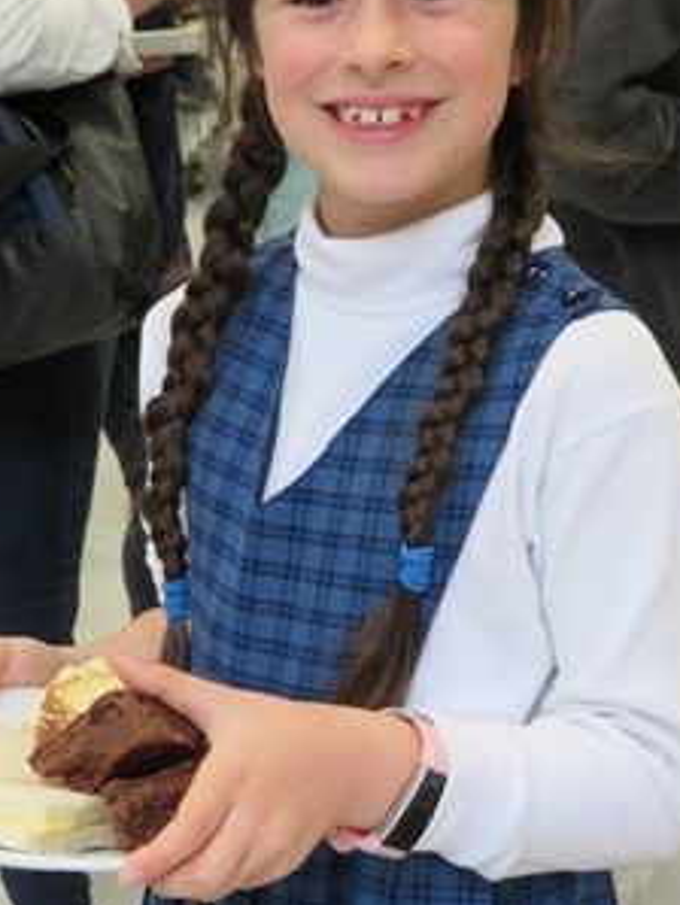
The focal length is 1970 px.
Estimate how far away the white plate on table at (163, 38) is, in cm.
220.7
